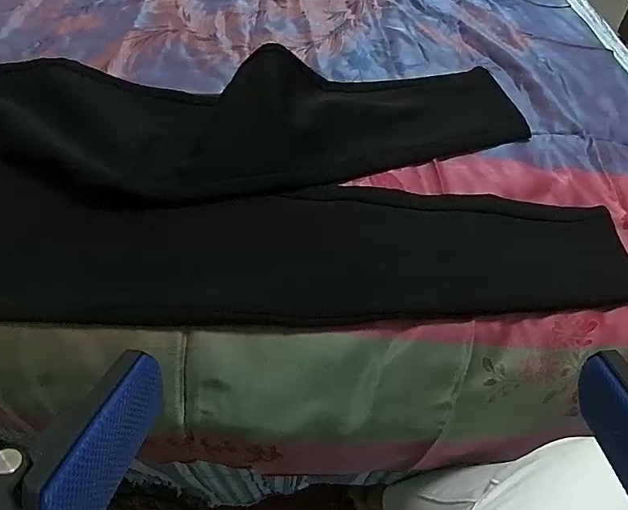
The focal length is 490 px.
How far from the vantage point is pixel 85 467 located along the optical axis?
0.079 meters

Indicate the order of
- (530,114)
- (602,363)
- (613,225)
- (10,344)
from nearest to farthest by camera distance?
(602,363)
(10,344)
(613,225)
(530,114)

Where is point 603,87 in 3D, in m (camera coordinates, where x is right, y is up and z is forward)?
(0.445, 0.256, 0.633)

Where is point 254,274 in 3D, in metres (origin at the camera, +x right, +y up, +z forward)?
(-0.047, -0.016, 0.386)

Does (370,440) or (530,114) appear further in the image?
(530,114)

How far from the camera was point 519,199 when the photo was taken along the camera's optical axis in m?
0.479

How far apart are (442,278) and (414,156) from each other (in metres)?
0.170

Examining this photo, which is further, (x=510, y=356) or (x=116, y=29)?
(x=116, y=29)

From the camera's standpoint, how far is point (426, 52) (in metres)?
0.635

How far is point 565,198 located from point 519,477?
318mm

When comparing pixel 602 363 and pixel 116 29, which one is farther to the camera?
pixel 116 29

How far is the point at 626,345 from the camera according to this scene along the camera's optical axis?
0.368 m

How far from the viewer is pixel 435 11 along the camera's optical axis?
71.1cm

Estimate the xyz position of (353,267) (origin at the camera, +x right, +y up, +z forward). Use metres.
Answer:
(0.032, -0.010, 0.397)

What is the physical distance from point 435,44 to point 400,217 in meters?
0.350

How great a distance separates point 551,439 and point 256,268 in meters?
0.311

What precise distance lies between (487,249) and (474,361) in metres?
0.108

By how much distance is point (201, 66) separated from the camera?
586 millimetres

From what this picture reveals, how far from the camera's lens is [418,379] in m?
0.364

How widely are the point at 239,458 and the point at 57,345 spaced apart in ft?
0.584

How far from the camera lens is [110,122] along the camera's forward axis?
475 millimetres

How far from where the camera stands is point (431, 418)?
0.377m

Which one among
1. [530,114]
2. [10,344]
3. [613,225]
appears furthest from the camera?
[530,114]
